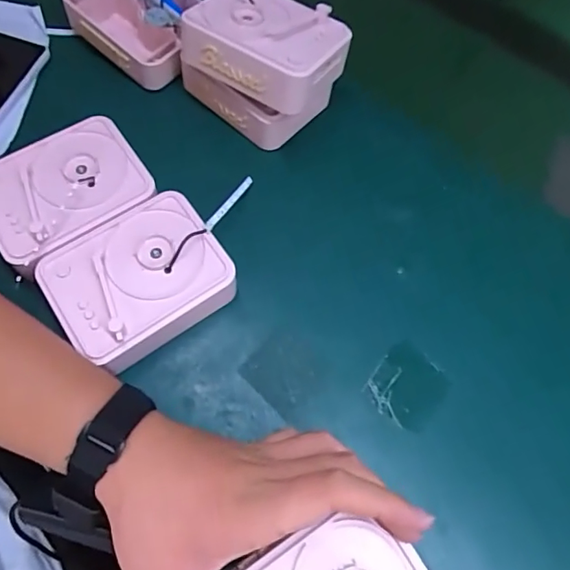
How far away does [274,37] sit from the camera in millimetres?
389

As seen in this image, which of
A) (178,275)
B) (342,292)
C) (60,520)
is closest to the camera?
(60,520)

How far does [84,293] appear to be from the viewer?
0.359 meters

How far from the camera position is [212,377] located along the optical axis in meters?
0.390

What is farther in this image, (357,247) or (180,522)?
(357,247)

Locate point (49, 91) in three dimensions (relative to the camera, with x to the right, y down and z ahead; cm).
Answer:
(-23.8, -19.7, 48.0)

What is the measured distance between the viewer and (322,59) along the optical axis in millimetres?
389

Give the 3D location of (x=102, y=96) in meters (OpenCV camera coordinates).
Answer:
(-0.184, -0.191, 0.480)

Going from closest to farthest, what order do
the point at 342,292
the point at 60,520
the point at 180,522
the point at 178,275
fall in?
the point at 180,522 < the point at 60,520 < the point at 178,275 < the point at 342,292

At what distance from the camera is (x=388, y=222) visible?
0.445 meters

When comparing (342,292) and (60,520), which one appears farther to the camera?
(342,292)

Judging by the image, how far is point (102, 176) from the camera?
15.47 inches

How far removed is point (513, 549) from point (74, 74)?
0.548 m

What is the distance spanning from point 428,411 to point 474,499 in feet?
0.214

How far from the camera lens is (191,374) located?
1.286 feet

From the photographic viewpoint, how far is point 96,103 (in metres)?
0.484

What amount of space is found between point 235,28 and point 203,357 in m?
0.267

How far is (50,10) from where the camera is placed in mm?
479

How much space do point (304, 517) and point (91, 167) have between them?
296 mm

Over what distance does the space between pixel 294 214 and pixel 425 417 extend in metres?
0.195

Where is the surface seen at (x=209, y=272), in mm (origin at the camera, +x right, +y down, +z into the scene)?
(-57, -11, 373)

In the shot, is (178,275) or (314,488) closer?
(314,488)
